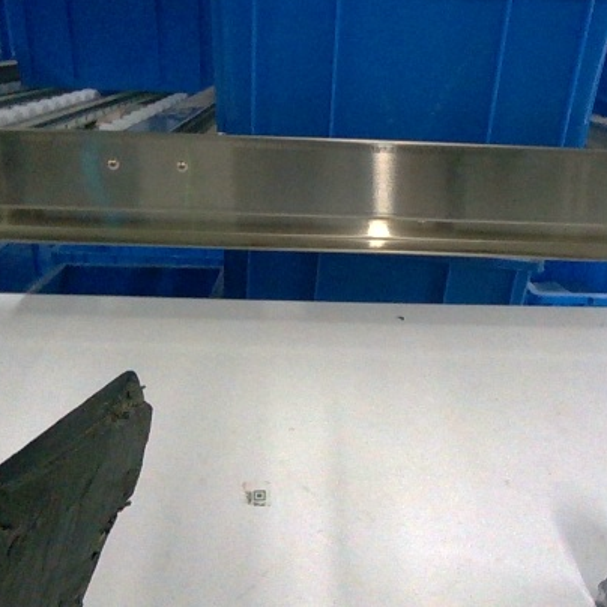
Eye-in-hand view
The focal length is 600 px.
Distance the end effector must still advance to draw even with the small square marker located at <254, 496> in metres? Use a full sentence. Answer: To be level with the small square marker located at <254, 496>, the gripper must still advance 0.187m.
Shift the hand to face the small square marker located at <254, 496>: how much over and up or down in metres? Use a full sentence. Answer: For a straight-on approach to the small square marker located at <254, 496>, shift the end effector 0.069m left and 0.266m down.
